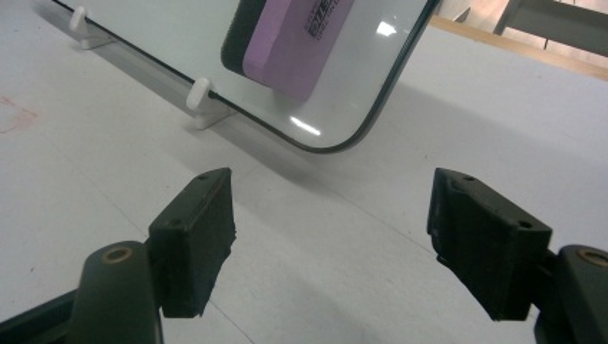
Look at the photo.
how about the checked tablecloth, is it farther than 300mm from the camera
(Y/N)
No checked tablecloth in view, so I can't say.

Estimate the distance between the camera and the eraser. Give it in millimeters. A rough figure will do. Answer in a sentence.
Measured from the camera, the eraser is 144mm away.

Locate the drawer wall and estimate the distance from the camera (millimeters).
This photo doesn't show any drawer wall.

